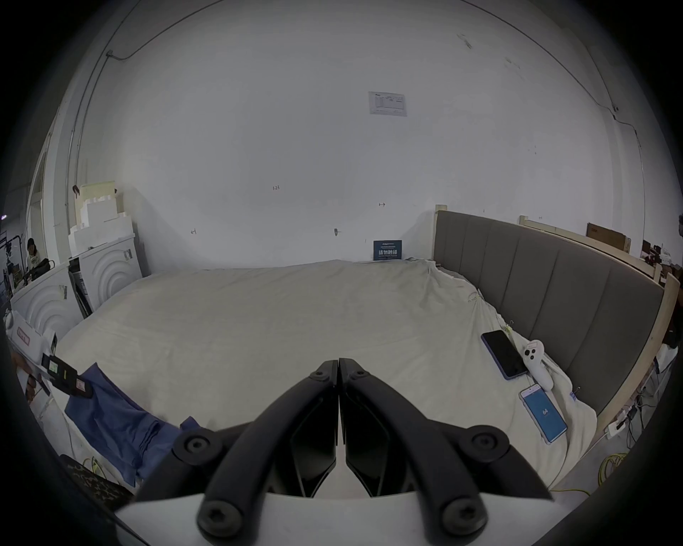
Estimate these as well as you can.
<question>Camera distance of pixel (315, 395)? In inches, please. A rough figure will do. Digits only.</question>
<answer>3</answer>
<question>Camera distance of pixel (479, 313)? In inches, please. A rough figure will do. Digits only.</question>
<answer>21</answer>
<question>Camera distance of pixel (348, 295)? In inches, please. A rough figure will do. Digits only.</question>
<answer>29</answer>
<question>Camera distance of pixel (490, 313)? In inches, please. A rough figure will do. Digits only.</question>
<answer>20</answer>
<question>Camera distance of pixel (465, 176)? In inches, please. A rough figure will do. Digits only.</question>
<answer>41</answer>
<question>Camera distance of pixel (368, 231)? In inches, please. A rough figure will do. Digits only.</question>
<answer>46</answer>
